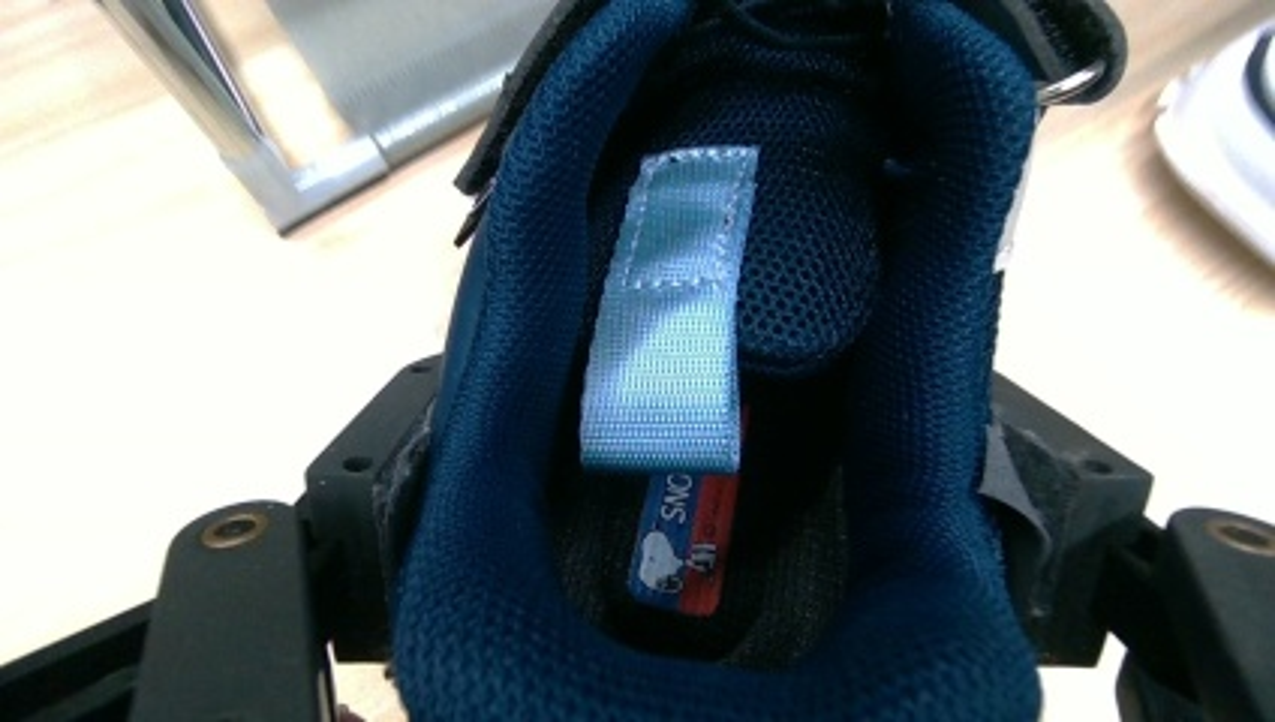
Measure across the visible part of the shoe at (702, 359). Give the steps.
Physical size ≈ 5.8 cm
Endpoints: (447, 352), (988, 368)
Size in the image = √((988 − 447)² + (368 − 352)²) = 541 px
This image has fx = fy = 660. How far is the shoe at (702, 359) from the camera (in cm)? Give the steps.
Distance from the camera = focal length × physical size / size in the image = 660 × 5.8 / 541 = 7.1 cm
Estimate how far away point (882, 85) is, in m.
0.075
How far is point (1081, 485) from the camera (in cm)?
6.8
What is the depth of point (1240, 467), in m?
0.153
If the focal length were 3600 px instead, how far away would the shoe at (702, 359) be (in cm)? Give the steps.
Distance from the camera = focal length × physical size / size in the image = 3600 × 5.8 / 541 = 38.6 cm
